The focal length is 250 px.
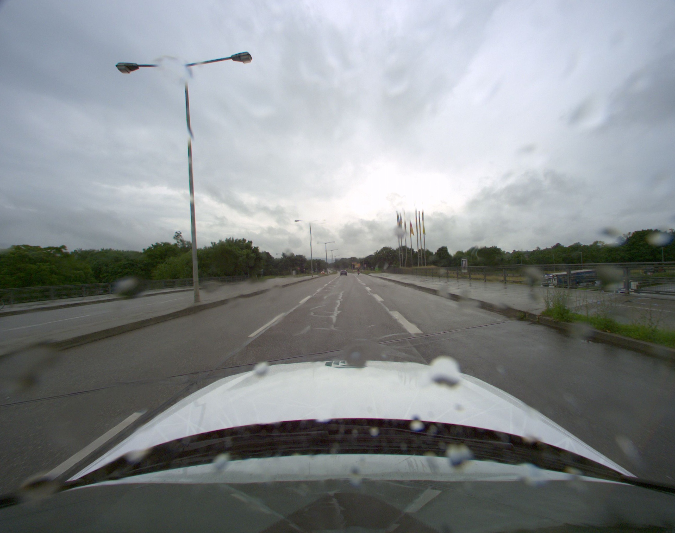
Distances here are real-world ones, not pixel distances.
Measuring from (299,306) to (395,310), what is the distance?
3712 mm

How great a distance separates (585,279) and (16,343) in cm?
1653

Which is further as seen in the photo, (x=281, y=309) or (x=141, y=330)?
(x=281, y=309)

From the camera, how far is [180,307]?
913 cm

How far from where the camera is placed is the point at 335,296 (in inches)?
534

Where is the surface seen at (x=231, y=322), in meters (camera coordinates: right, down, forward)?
(-3.10, 1.59, 7.10)

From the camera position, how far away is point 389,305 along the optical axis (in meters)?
9.47

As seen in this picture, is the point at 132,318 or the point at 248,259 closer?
the point at 132,318

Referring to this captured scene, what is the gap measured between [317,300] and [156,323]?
6.07 m

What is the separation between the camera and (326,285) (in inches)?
890

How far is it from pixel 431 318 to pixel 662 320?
14.8ft

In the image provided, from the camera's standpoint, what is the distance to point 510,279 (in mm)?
14620

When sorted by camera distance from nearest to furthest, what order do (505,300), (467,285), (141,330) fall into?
1. (141,330)
2. (505,300)
3. (467,285)

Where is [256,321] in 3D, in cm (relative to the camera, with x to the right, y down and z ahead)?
(-240, 154, 704)

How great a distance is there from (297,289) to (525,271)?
1436 cm

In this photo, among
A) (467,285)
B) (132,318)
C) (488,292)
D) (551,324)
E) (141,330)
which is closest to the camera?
(551,324)

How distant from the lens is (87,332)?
218 inches

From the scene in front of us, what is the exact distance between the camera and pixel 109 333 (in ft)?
19.6

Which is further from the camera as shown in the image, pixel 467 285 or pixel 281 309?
pixel 467 285

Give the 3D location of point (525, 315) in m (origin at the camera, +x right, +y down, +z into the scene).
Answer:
(5.04, 1.37, 6.93)

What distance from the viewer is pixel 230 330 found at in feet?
20.0

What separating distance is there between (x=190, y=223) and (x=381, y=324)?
911 cm

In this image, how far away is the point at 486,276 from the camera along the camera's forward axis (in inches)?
675
